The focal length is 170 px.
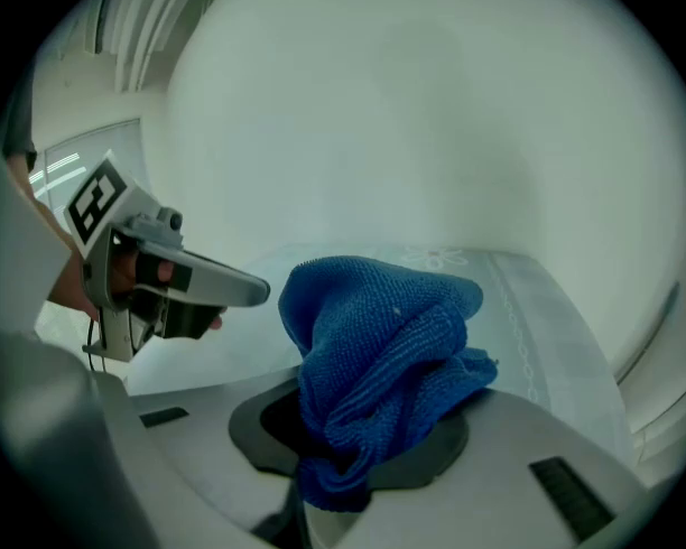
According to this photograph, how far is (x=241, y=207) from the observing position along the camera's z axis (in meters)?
0.764

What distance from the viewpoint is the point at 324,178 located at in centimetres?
49.1

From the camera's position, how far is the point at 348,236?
55.0cm

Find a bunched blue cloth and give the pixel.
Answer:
(381, 350)

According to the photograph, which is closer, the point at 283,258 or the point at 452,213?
the point at 452,213

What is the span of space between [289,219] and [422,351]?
681 millimetres

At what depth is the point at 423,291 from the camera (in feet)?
0.215

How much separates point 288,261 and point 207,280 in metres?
0.395

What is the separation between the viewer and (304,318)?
99 millimetres

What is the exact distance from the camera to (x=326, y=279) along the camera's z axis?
8.8 centimetres

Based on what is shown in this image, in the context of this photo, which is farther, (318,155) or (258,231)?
(258,231)

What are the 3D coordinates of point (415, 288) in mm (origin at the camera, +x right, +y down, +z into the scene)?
(30, 6, 66)

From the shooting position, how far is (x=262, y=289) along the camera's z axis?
5.66 inches

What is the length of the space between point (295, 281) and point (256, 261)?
54.0 cm

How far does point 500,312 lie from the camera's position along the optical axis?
0.185 m

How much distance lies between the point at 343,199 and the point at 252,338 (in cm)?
44.2

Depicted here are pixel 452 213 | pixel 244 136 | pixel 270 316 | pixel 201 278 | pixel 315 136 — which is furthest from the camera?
pixel 244 136

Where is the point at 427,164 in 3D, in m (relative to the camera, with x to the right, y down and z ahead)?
(0.199, -0.263, 0.334)
